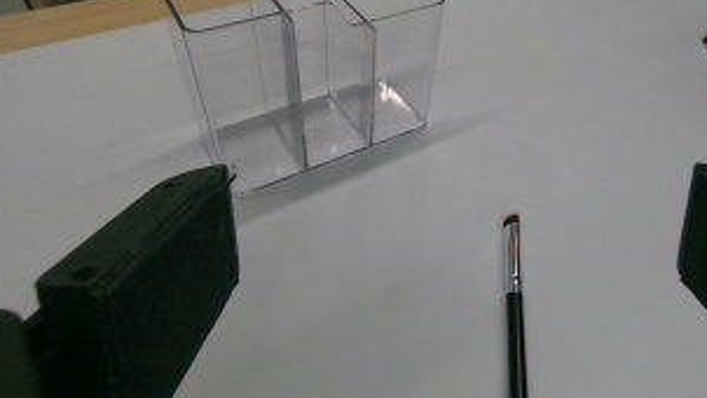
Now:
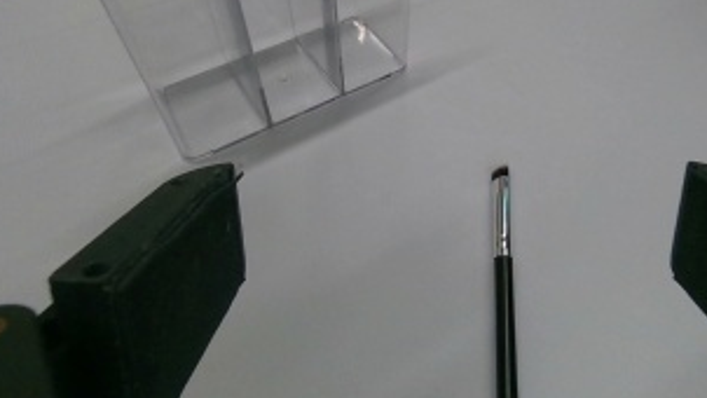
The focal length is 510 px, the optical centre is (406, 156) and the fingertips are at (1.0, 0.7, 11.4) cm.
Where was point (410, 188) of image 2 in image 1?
[430, 230]
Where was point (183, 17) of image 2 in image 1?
[239, 70]
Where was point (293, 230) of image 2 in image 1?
[323, 264]
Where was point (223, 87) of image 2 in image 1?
[264, 134]
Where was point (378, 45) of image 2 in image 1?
[400, 104]
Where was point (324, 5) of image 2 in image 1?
[363, 68]
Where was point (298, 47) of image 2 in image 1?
[330, 102]
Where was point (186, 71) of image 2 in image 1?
[232, 117]
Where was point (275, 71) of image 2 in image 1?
[310, 121]
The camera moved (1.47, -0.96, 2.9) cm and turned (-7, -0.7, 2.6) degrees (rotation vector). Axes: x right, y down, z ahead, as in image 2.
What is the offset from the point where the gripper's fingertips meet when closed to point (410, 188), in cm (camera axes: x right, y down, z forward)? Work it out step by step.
Same point in image 1: (430, 230)
Lens distortion: small
Without the rotation = (430, 230) rotated by (7, 0.7, -2.6) degrees = (438, 166)
Parallax in x = 438 − 410 = 28 px
Pixels from centre = 438 − 406 = 32 px
Depth = (focal length × move right − pixels from centre × move ahead) ÷ parallax = (510 × 1.47 − 32 × 2.9) ÷ 28 = (749.7 − 92.8) ÷ 28 = 656.9 ÷ 28 = 23.5 cm
Right of the camera = (x − centre x) × depth ÷ focal length = (410 − 406) × 23.5 ÷ 510 = 0.2 cm
Down from the camera = (y − centre y) × depth ÷ focal length = (188 − 156) × 23.5 ÷ 510 = 1.5 cm
Offset = (right, down, depth) − fingertips = (0.2, 1.5, 23.5) − (1.0, 0.7, 11.4) = (-0.8, 0.8, 12.1) cm
Between the fingers? no
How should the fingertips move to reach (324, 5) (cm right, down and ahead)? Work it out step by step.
Same point in image 1: (363, 68)
Lens distortion: small
Without the rotation = (363, 68) rotated by (7, 0.7, -2.6) degrees = (363, 4)
Parallax in x = 363 − 324 = 39 px
Pixels from centre = 363 − 406 = -43 px
Depth = (focal length × move right − pixels from centre × move ahead) ÷ parallax = (510 × 1.47 − (-43) × 2.9) ÷ 39 = (749.7 − (-124.7)) ÷ 39 = 874.4 ÷ 39 = 22.4 cm
Right of the camera = (x − centre x) × depth ÷ focal length = (324 − 406) × 22.4 ÷ 510 = -3.6 cm
Down from the camera = (y − centre y) × depth ÷ focal length = (5 − 156) × 22.4 ÷ 510 = -6.6 cm
Offset = (right, down, depth) − fingertips = (-3.6, -6.6, 22.4) − (1.0, 0.7, 11.4) = (-4.6, -7.3, 11.0) cm
Between the fingers? no
